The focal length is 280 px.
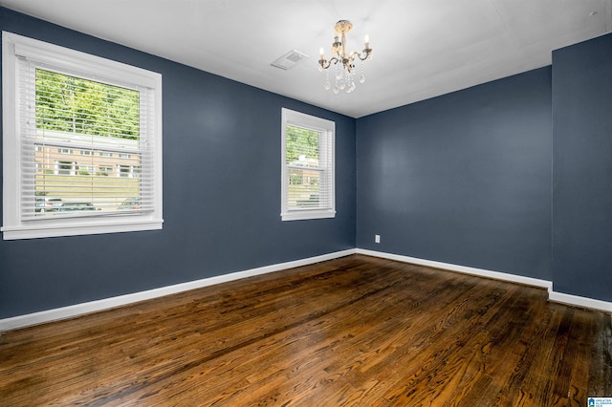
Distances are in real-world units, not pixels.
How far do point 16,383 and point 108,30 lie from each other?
2.79 metres

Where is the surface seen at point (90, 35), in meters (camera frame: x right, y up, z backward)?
(-2.03, 1.58, -2.60)

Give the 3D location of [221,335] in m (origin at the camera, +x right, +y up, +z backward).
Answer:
(-0.67, -1.05, -2.19)

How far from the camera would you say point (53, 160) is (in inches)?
96.7

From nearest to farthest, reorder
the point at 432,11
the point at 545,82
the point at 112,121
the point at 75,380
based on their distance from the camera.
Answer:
the point at 75,380, the point at 432,11, the point at 112,121, the point at 545,82

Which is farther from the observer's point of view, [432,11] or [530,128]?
[530,128]

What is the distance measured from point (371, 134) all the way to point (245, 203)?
2.77 meters

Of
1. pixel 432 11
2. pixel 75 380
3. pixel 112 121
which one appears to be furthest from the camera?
pixel 112 121

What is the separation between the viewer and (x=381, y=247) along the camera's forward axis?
500 centimetres

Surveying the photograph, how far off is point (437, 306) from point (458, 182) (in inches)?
81.1

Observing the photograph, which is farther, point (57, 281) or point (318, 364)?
point (57, 281)

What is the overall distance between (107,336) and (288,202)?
2.69 metres

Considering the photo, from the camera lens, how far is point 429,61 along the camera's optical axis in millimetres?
3133

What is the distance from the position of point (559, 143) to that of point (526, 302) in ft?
5.48

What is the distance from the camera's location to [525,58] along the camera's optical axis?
3096mm

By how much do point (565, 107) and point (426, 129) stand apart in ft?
5.72

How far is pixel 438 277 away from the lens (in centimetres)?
375

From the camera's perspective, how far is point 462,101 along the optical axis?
399 centimetres

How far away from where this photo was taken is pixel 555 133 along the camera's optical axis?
9.48 feet

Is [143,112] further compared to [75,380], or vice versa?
[143,112]

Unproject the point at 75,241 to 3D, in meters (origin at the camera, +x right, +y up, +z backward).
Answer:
(-2.12, -0.35, -2.54)

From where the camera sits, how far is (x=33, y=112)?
7.77 feet

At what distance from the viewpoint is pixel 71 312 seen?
2.50m
